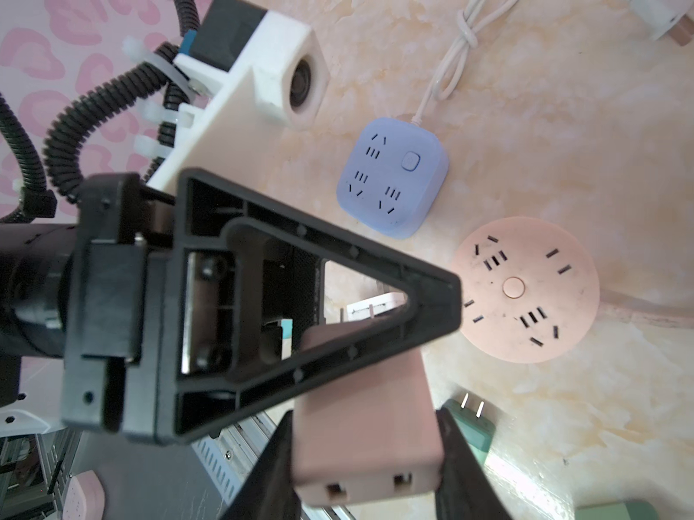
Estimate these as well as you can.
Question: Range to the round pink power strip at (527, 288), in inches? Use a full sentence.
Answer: In this image, the depth of the round pink power strip at (527, 288) is roughly 8.0 inches.

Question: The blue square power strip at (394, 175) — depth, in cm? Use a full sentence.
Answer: Seen from the camera, the blue square power strip at (394, 175) lies at a depth of 27.6 centimeters.

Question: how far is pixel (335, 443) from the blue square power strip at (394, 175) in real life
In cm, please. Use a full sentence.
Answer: The actual distance between the blue square power strip at (394, 175) and pixel (335, 443) is close to 23.8 centimeters.

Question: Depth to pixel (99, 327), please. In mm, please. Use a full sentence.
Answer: The camera sees pixel (99, 327) at a depth of 82 millimeters.

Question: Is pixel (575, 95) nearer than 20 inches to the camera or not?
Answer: yes

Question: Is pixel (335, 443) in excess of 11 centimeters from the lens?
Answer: no

